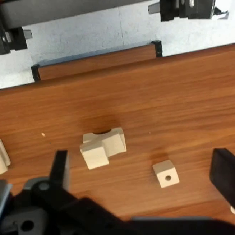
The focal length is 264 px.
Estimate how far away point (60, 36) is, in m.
1.096
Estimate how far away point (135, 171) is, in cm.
44.0
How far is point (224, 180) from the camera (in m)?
0.144
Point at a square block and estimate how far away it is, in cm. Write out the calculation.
Position in the image: (166, 174)
Opposite edges: (161, 161), (170, 185)
Apparent size = √((170 − 161)² + (185 − 161)²) = 26 px
Actual size ≈ 4.1 cm
Depth = focal length × actual size / apparent size = 264 × 4.1 / 26 = 41.6 cm
